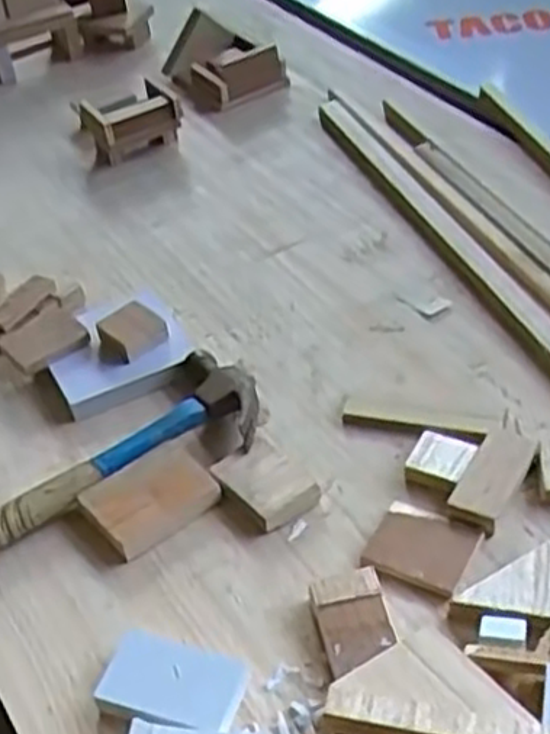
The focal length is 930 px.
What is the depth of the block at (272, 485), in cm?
65.4
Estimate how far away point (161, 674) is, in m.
0.546
